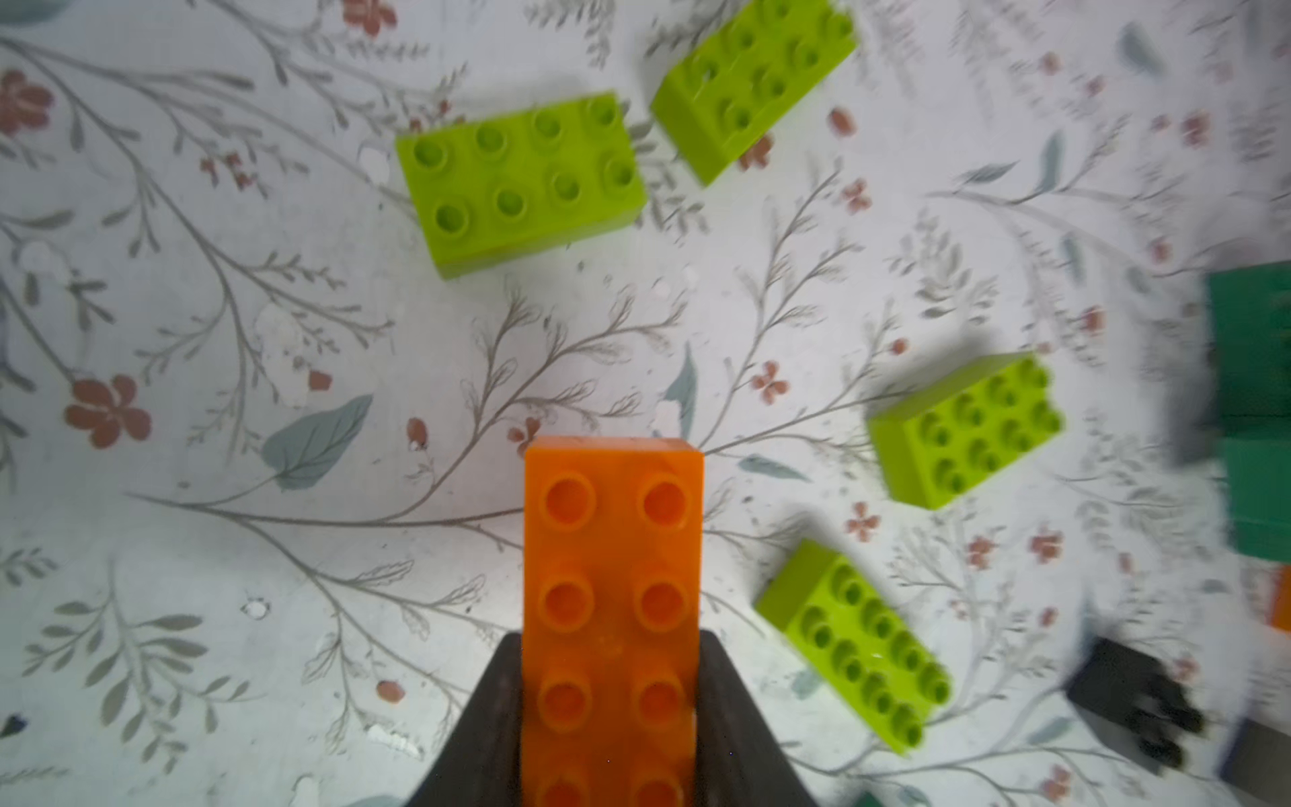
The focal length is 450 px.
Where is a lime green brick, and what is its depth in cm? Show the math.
Pixel: (522, 183)
Opposite edges: (416, 210), (631, 146)
Span in pixels = sqrt((631 - 416)^2 + (210 - 146)^2) = 224 px
Real span: about 6.0 cm
Depth = focal length * real span / span in pixels = 450 * 6.0 / 224 = 12.1 cm
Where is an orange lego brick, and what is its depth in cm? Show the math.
Pixel: (612, 491)
Opposite edges: (523, 621), (697, 624)
Span in pixels = sqrt((697 - 523)^2 + (624 - 621)^2) = 174 px
Real span: about 2.8 cm
Depth = focal length * real span / span in pixels = 450 * 2.8 / 174 = 7.2 cm
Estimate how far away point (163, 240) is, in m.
0.119
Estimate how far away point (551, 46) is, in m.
0.141
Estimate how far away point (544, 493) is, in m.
0.070
